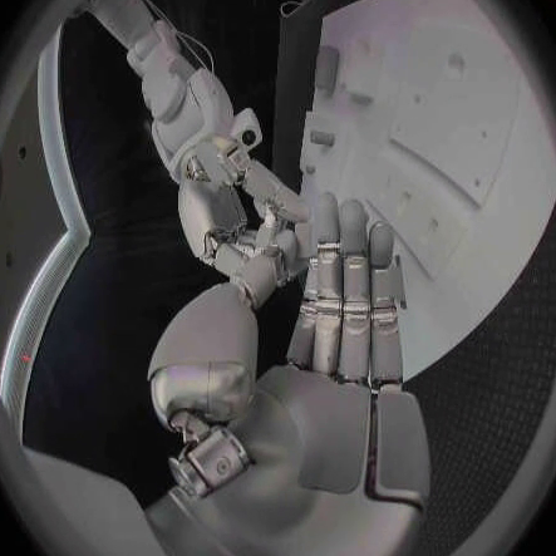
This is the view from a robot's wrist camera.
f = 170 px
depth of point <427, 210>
Depth: 11.1 centimetres.

